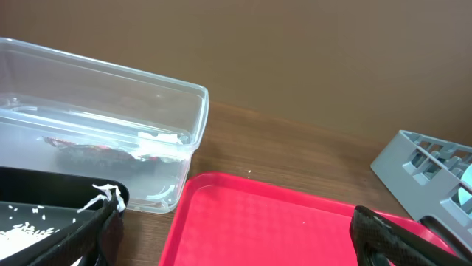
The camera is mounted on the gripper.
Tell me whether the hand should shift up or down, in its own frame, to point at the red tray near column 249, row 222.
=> down
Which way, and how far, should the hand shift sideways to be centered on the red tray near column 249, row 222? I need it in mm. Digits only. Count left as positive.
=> -17
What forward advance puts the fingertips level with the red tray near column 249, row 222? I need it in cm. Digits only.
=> 15.8
